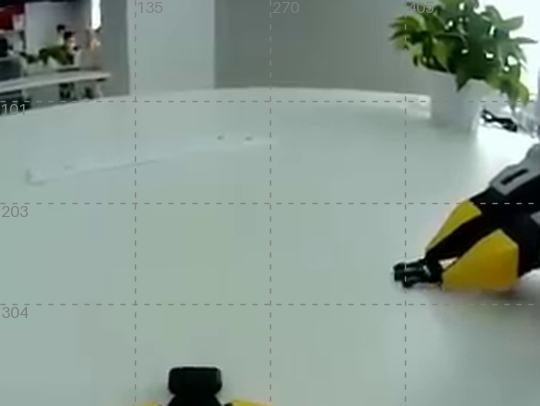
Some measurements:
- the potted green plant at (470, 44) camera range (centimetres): 72
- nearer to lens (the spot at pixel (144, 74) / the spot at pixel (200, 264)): spot at pixel (200, 264)
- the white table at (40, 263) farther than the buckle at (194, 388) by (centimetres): 8
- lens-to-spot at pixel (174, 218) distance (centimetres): 27
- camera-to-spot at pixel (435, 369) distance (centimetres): 15
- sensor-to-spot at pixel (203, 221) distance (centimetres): 27
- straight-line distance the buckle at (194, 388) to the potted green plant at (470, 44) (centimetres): 88
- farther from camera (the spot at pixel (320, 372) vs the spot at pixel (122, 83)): spot at pixel (122, 83)
